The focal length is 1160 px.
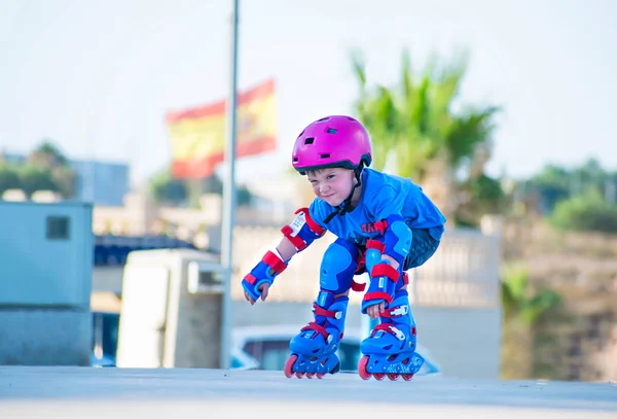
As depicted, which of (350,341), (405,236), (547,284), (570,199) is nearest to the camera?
(405,236)

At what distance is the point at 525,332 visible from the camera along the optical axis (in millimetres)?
36656

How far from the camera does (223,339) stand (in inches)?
416

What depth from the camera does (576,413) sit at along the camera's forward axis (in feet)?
13.6

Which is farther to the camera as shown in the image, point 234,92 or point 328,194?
point 234,92

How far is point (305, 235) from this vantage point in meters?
5.86

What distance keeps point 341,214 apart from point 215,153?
21.0m

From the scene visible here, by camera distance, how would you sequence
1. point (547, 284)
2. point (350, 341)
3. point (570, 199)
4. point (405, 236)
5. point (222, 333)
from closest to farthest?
point (405, 236) < point (222, 333) < point (350, 341) < point (547, 284) < point (570, 199)

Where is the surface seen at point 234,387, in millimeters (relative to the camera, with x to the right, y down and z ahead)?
(-299, 725, 4707)

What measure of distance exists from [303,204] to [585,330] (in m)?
19.0

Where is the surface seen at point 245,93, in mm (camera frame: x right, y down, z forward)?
(-1351, -2483, 24688)

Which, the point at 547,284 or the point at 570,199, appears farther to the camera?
the point at 570,199

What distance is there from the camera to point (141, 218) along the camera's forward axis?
50.1 metres

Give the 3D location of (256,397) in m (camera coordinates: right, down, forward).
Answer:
(-0.19, 0.70, 4.27)

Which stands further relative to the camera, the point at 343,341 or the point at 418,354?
the point at 343,341

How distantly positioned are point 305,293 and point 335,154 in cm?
1634

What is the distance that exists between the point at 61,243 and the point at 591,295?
4270cm

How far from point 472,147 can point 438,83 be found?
5.57ft

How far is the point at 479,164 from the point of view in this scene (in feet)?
90.2

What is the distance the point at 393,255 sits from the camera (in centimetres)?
537

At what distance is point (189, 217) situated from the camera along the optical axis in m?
51.2

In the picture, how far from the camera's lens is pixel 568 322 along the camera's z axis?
41.7 metres

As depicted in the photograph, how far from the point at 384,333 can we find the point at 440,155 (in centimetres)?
2155
